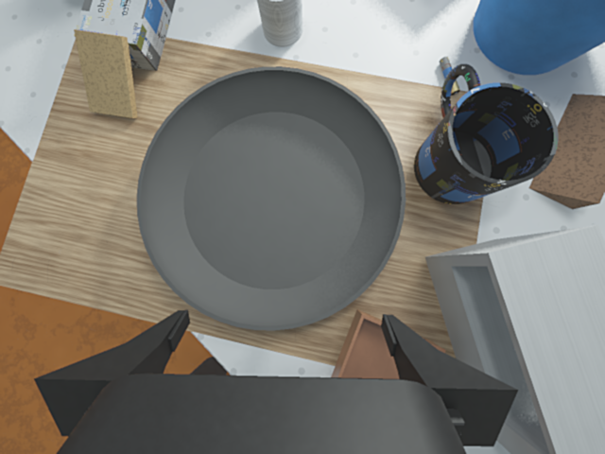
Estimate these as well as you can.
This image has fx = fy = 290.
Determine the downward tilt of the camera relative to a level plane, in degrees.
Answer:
82°
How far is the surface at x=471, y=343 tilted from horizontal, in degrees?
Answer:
89°
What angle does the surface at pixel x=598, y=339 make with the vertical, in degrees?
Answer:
90°
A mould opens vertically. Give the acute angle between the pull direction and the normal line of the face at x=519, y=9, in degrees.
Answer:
80°
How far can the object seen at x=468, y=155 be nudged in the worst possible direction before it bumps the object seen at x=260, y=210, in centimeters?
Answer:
2.3 cm
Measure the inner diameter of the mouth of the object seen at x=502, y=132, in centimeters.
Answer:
8.2 cm
